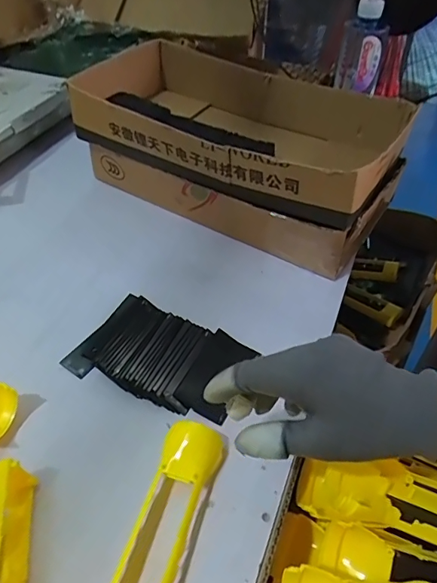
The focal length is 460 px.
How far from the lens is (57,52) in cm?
99.0

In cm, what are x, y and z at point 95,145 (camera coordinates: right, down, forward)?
(-17.7, -21.0, 65.9)

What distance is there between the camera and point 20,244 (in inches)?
25.67

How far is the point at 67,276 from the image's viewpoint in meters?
0.622

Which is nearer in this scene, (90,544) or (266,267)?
(90,544)

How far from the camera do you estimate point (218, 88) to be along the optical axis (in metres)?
0.722

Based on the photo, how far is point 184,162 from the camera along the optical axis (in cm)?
55.9

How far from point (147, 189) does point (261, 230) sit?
0.187 meters

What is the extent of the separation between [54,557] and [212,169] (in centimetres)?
41.2

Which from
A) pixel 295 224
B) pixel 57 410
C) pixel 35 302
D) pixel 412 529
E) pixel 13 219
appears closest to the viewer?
pixel 412 529

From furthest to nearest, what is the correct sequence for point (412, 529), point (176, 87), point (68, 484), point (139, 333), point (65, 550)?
point (176, 87), point (139, 333), point (68, 484), point (65, 550), point (412, 529)

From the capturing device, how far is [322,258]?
1.784 feet

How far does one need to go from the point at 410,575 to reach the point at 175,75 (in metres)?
0.724

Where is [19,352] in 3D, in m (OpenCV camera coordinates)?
(-0.222, 0.068, 0.511)

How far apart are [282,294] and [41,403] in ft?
0.978

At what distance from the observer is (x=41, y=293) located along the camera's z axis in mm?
600

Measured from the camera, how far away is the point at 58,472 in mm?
390

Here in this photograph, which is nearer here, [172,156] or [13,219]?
[172,156]

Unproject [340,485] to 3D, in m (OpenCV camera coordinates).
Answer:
(0.091, 0.145, 0.343)

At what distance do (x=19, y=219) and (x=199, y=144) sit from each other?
314 millimetres

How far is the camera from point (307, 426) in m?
0.292

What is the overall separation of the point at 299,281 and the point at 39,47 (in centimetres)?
77.0

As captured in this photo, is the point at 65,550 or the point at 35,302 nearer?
the point at 65,550
